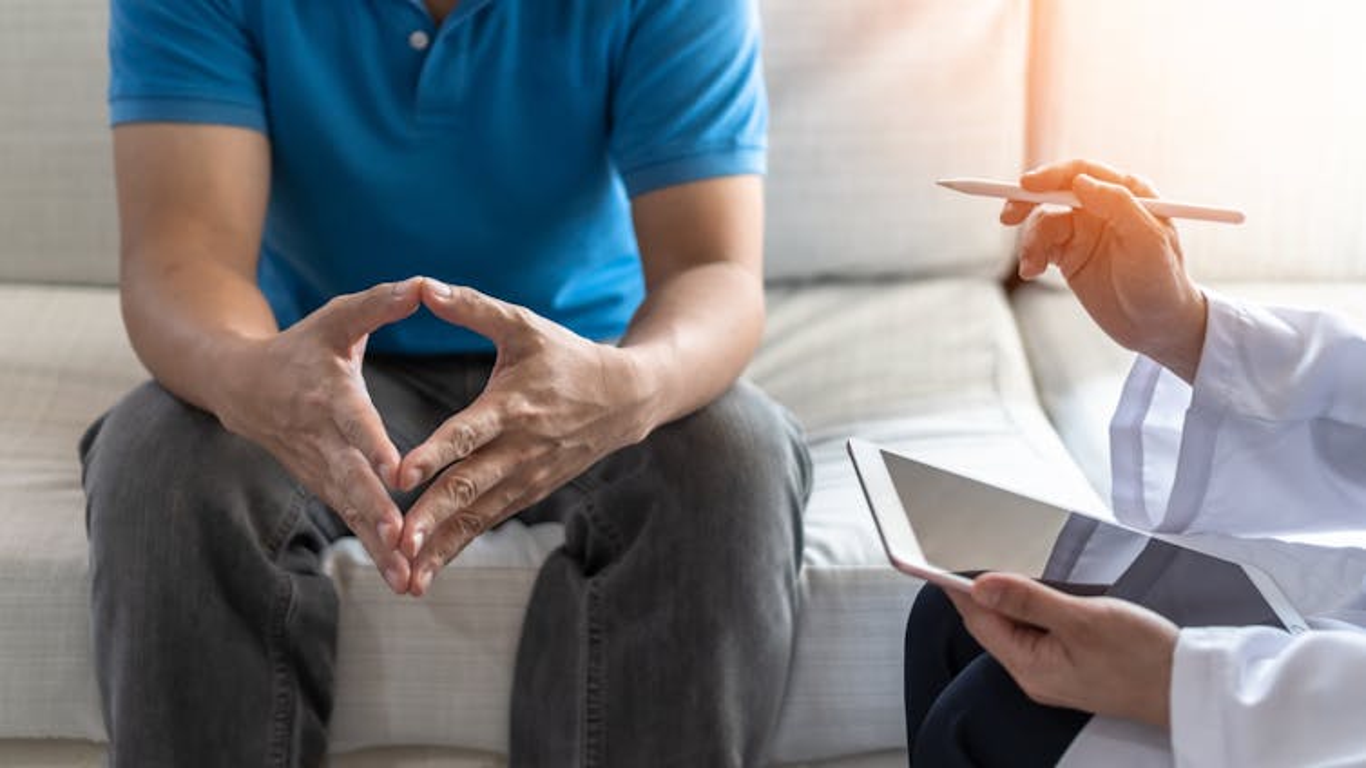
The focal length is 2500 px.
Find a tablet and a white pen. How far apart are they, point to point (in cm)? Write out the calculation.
Tablet: pixel (1026, 535), depth ≈ 129.2 cm
White pen: pixel (1071, 201), depth ≈ 134.8 cm
Offset across the image ≈ 17.9 cm
Depth offset = 134.8 − 129.2 = 5.6 cm
Total distance = √(offset across the image² + depth offset²) = √(17.9² + 5.6²) = 18.8 cm
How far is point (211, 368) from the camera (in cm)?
142.6
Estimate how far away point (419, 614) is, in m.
1.499
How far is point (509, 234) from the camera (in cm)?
161.8
